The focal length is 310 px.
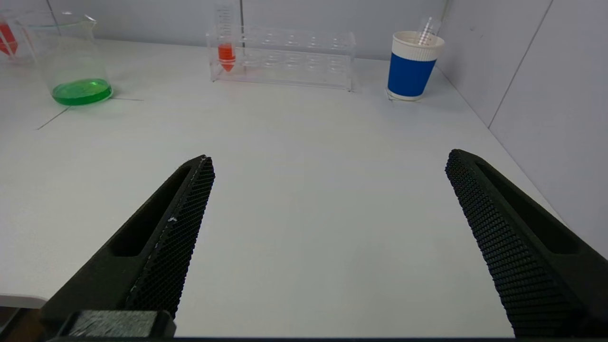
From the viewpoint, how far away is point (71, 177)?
0.314 meters

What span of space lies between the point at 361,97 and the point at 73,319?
0.488 m

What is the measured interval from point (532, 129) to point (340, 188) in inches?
9.68

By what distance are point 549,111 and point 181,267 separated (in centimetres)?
40.7

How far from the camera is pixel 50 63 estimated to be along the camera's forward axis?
390 millimetres

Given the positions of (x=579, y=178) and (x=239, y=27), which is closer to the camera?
(x=579, y=178)

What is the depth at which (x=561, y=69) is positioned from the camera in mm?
329

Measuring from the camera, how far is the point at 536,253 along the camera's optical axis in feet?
0.239

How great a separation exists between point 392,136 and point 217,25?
45.6 cm

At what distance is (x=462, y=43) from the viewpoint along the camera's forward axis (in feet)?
1.790

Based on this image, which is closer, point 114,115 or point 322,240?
point 322,240

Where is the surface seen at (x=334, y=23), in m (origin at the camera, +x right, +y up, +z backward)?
(0.057, 0.311, -0.635)

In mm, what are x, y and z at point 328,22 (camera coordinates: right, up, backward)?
(46, 313, -633)

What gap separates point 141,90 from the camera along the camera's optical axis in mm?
475

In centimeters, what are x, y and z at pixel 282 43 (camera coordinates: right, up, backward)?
(-5.1, 28.2, -66.2)

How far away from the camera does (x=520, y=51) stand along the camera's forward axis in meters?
0.393

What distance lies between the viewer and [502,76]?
427mm

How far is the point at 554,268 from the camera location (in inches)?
2.68

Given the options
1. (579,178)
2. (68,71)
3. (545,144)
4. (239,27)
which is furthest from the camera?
(239,27)

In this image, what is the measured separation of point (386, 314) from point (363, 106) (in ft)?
1.088

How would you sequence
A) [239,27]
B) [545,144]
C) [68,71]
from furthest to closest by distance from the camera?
[239,27] > [68,71] > [545,144]

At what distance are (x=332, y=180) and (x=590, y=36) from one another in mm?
287

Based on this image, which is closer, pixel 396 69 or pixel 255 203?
pixel 255 203
